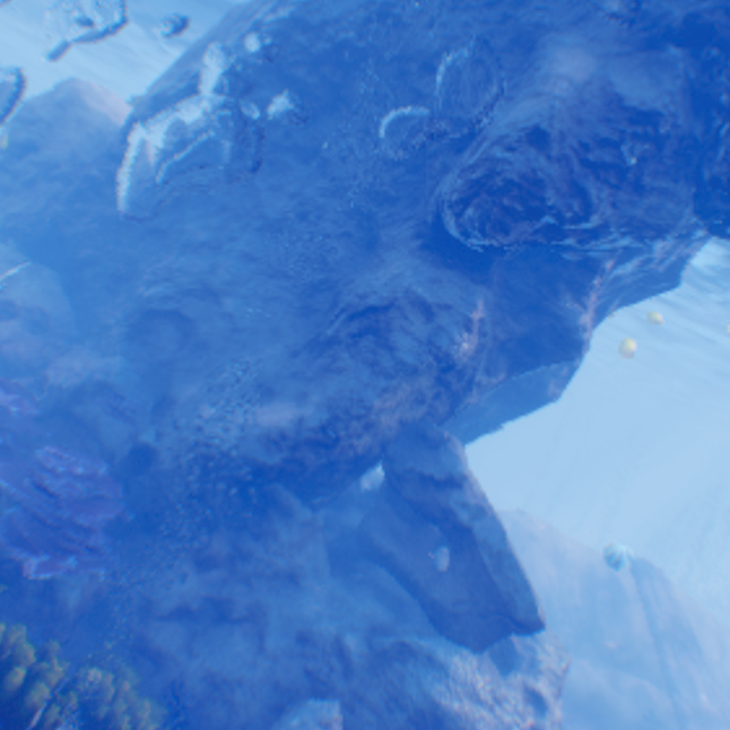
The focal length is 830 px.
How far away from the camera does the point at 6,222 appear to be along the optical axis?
1698 cm

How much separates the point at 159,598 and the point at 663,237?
29.4ft

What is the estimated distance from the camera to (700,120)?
10493mm

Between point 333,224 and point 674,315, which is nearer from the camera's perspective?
point 333,224

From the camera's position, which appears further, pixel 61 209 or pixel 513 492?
pixel 513 492

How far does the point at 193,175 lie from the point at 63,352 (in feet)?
12.4

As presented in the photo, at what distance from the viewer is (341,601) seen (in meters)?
12.1

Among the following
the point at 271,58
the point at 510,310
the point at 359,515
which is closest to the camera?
the point at 510,310

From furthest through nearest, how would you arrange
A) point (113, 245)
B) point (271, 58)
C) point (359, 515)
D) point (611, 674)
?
1. point (611, 674)
2. point (113, 245)
3. point (359, 515)
4. point (271, 58)

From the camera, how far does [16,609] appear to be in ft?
37.3

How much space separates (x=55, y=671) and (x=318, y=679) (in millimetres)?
3649

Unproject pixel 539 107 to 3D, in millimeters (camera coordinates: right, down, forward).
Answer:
(2208, -3271, 10009)

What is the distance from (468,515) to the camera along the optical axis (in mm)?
11857

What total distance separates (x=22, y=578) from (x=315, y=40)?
29.1ft

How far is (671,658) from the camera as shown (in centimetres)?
2159

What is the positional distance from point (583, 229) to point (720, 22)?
3080 millimetres

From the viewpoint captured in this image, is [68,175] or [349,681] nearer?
[349,681]

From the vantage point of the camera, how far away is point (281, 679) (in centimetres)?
1140

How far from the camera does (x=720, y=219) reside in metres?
10.9

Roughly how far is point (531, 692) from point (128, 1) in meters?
23.9

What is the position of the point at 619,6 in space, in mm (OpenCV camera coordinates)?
(3467, -4891, 10551)

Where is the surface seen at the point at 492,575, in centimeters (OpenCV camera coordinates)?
(177, 277, 1156)

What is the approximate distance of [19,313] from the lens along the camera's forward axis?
51.3ft
